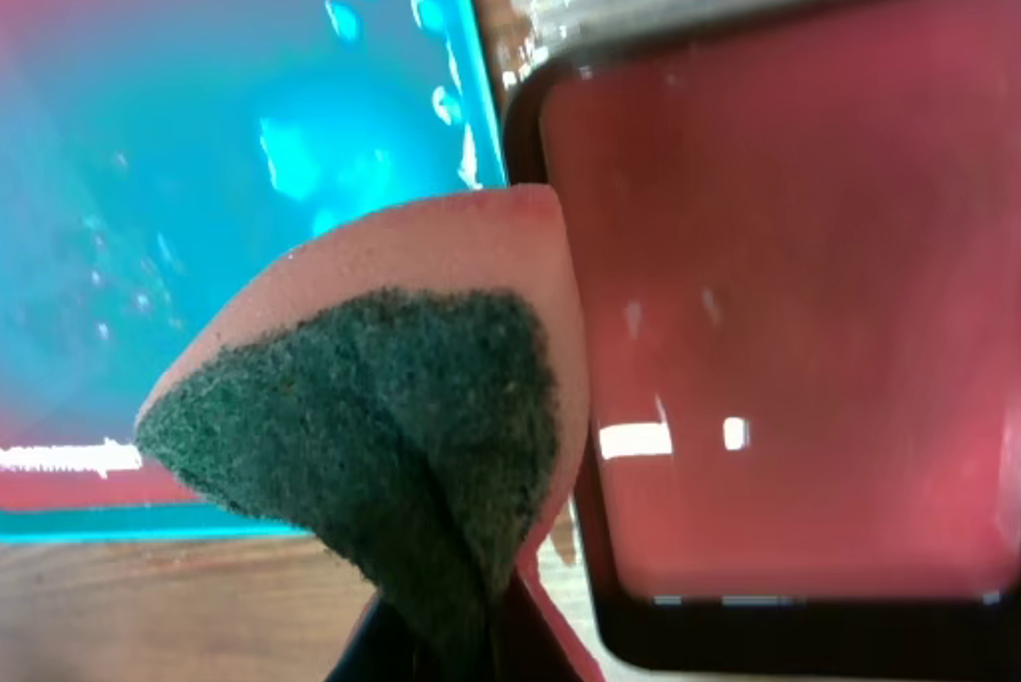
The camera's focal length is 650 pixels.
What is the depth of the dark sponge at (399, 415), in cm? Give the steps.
Physical span ≈ 3.4 cm
Edge pixels: (315, 531), (490, 292)
Span in pixels = √((490 − 315)² + (531 − 292)²) = 296 px
Depth = focal length × physical span ÷ span in pixels = 650 × 3.4 ÷ 296 = 7.5 cm
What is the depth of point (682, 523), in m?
0.299
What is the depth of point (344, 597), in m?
0.382
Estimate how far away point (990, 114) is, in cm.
20.4
